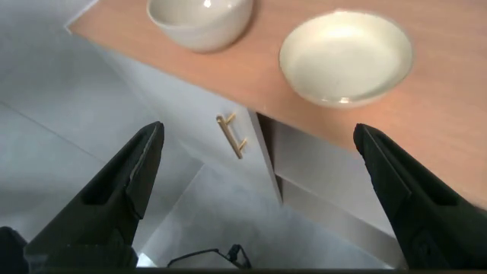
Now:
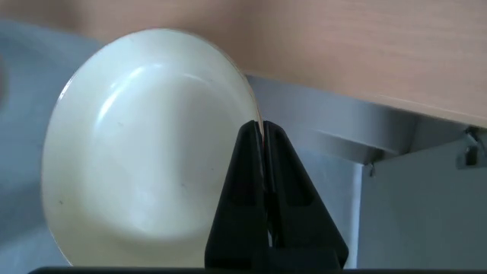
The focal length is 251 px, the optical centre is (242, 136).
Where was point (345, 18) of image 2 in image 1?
[424, 106]
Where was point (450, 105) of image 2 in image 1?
out of view
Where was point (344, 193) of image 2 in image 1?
out of view
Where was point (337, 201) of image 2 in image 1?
out of view
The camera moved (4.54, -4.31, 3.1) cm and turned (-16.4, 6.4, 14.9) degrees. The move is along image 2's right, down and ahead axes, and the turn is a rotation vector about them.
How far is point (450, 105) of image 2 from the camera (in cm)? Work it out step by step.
Match in image 1: out of view, so can't triangulate
Depth ≈ 18.7 cm
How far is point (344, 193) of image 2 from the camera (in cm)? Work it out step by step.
Match in image 1: out of view, so can't triangulate
Depth ≈ 90.8 cm
